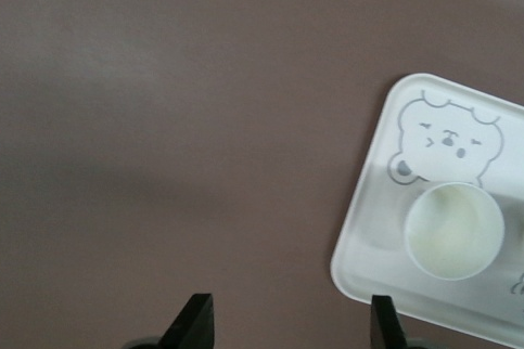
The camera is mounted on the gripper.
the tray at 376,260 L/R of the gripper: right
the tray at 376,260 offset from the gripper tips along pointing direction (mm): 235
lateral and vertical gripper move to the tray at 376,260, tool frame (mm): right 67, down 46
